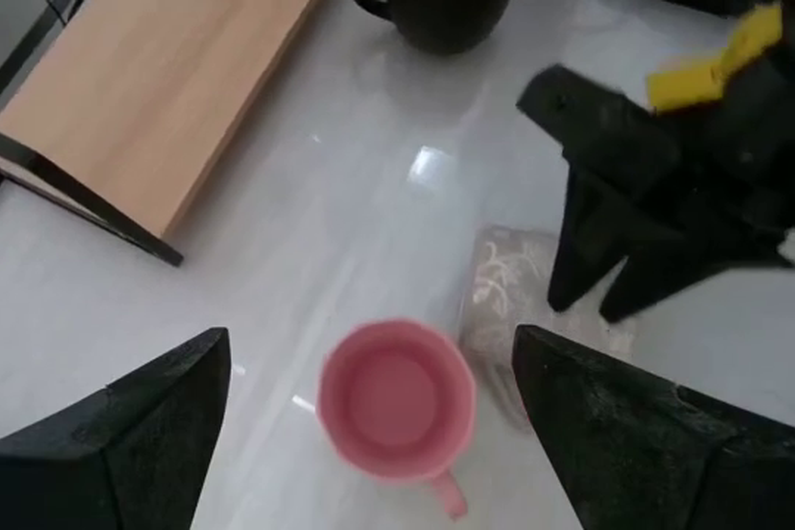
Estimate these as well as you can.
> From this photo, how wide is the pink mug (centimetres)? A rough figure will do. Leave out the unit.
9
